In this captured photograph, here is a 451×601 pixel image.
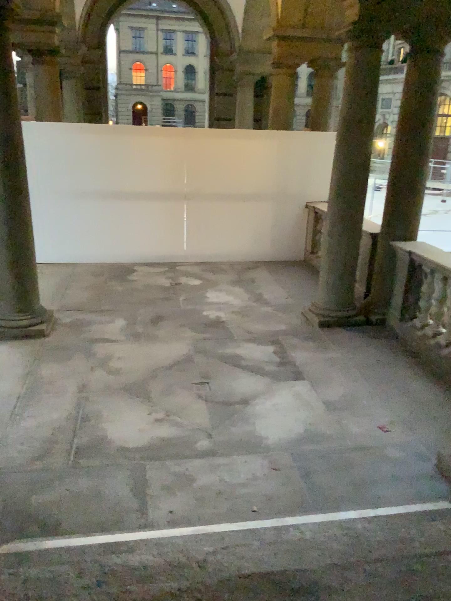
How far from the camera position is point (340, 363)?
15.9 feet

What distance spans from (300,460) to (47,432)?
1.83 metres

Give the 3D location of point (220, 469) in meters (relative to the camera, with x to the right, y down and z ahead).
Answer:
(-0.02, 1.17, 3.31)

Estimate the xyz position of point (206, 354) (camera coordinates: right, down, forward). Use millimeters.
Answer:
(-178, 605, 4969)

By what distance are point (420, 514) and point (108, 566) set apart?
64.8 inches

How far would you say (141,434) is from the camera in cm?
365

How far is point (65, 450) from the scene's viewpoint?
11.3ft

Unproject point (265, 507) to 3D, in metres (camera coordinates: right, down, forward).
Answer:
(0.24, 1.26, 2.94)

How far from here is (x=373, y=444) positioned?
11.9 ft

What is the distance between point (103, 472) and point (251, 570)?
1.42m

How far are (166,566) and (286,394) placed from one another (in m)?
2.22

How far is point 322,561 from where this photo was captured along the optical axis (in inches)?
85.4

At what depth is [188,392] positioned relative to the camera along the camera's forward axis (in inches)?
168

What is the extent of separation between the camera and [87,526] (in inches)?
109

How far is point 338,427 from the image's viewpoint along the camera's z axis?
3.83 meters

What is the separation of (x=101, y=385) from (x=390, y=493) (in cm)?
245

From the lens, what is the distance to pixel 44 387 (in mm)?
4207
